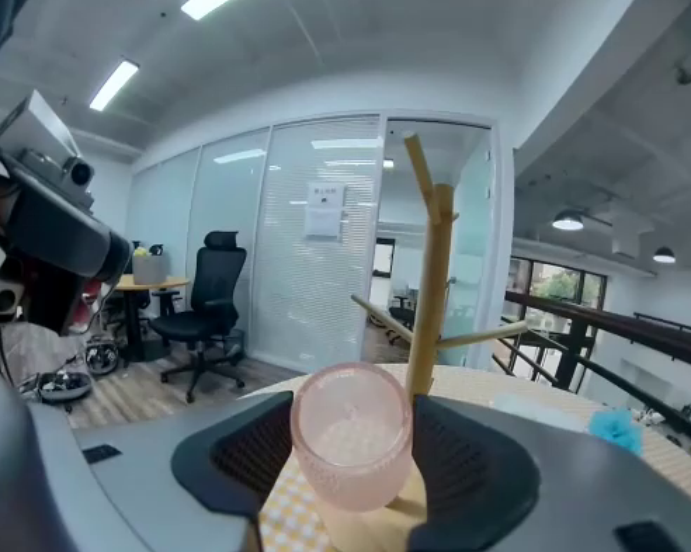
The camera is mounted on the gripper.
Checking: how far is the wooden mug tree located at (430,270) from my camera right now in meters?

about 0.15 metres

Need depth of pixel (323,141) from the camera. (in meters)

about 1.75 metres

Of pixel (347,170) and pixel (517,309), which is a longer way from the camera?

pixel (517,309)

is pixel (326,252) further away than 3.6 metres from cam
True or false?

false

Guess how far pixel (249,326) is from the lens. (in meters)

about 2.04 metres

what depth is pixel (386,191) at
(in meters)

about 4.30 metres

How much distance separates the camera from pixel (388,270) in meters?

about 4.86 metres

